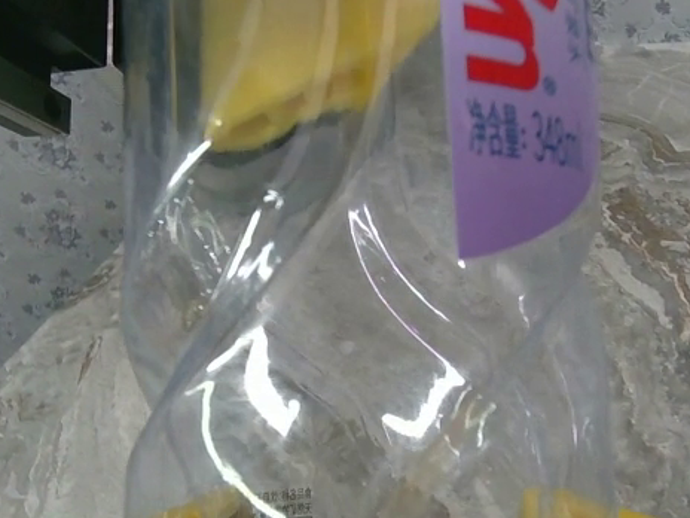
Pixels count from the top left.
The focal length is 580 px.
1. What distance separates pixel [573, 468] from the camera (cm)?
26.3 centimetres
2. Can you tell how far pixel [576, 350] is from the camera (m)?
0.303 metres
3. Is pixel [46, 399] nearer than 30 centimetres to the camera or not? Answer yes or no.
No
